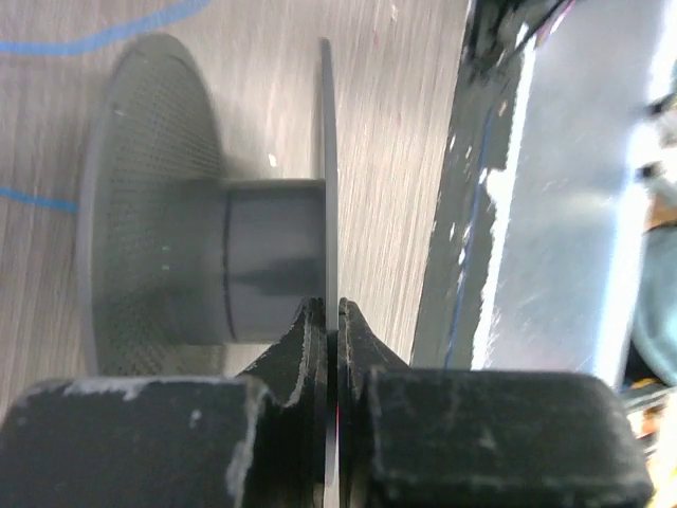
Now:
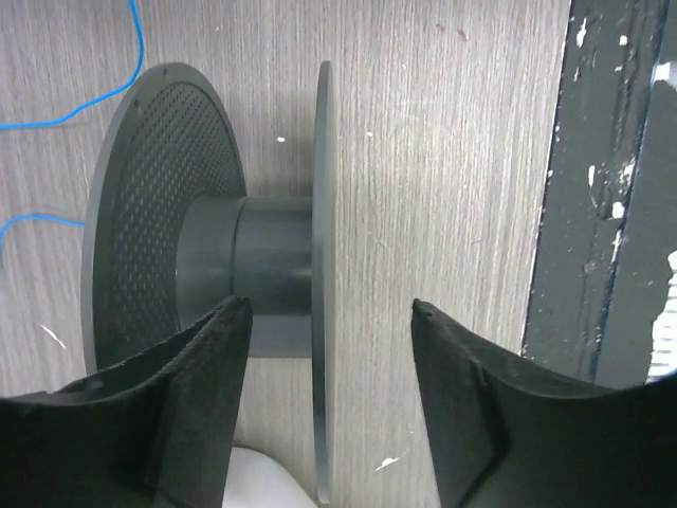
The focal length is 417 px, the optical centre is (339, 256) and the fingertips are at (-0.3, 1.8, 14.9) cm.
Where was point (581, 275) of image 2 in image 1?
[444, 299]
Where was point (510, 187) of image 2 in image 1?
[414, 230]
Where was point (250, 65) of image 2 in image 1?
[257, 85]
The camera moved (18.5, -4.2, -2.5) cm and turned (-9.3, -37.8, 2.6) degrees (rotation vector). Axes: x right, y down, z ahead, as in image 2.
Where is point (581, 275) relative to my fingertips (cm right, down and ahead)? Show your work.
In image 1: (444, 299)
Lens distortion: small
Without the rotation = (444, 299) rotated by (9.3, 37.8, -2.6) degrees = (872, 217)
Shift in x = 872 − 581 = 291 px
Pixels from centre = 872 − 339 = 533 px
Depth = (focal length × move right − pixels from centre × move ahead) ÷ shift = (417 × 18.5 − 533 × (-2.5)) ÷ 291 = (7714.5 − (-1332.5)) ÷ 291 = 9047 ÷ 291 = 31.1 cm
Right of the camera ≈ 18.2 cm
Down from the camera ≈ 1.5 cm
From the fingertips = (right, down, depth) − fingertips = (18.2, 1.5, 31.1) − (-0.3, 1.8, 14.9) = (18.5, -0.3, 16.2) cm
Between the fingers? no
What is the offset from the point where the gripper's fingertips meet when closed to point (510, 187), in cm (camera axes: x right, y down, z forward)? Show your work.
In image 1: (414, 230)
Lens distortion: small
Without the rotation = (414, 230) rotated by (9.3, 37.8, -2.6) degrees = (809, 114)
Shift in x = 809 − 510 = 299 px
Pixels from centre = 809 − 339 = 470 px
Depth = (focal length × move right − pixels from centre × move ahead) ÷ shift = (417 × 18.5 − 470 × (-2.5)) ÷ 299 = (7714.5 − (-1175)) ÷ 299 = 8889.5 ÷ 299 = 29.7 cm
Right of the camera = (x − centre x) × depth ÷ focal length = (510 − 339) × 29.7 ÷ 417 = 12.2 cm
Down from the camera = (y − centre y) × depth ÷ focal length = (187 − 256) × 29.7 ÷ 417 = -4.9 cm
From the fingertips = (right, down, depth) − fingertips = (12.2, -4.9, 29.7) − (-0.3, 1.8, 14.9) = (12.5, -6.7, 14.8) cm
Between the fingers? no
